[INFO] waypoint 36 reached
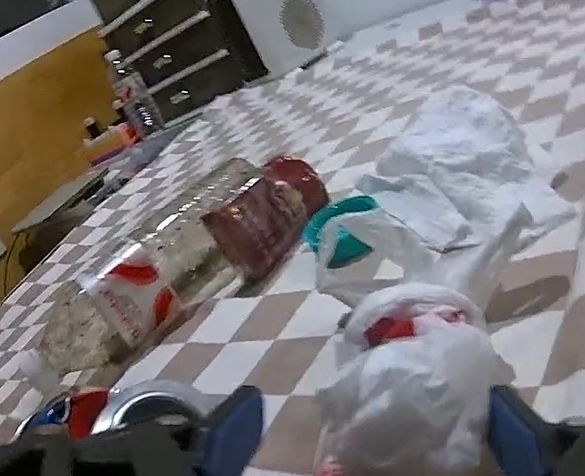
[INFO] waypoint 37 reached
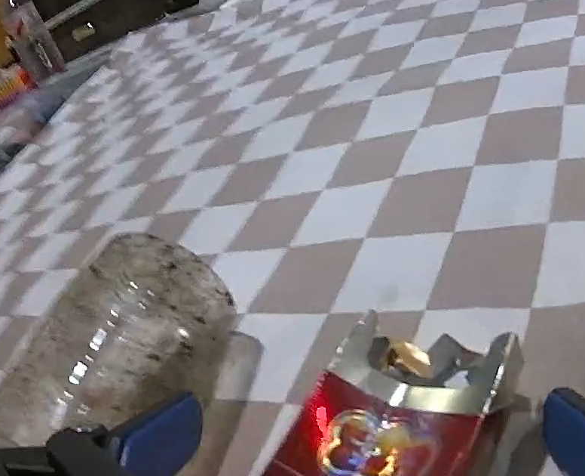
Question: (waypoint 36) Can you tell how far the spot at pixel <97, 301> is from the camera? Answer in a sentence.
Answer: I'd say 354 millimetres.

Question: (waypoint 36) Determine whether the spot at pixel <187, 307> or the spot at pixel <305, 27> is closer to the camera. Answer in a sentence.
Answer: It's the spot at pixel <187, 307>.

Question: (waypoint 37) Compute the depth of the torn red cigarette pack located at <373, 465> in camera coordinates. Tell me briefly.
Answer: Roughly 112 millimetres from the viewpoint.

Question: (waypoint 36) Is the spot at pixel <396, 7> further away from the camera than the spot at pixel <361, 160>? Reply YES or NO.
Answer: YES

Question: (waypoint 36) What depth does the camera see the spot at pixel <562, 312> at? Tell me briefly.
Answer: 204 millimetres.

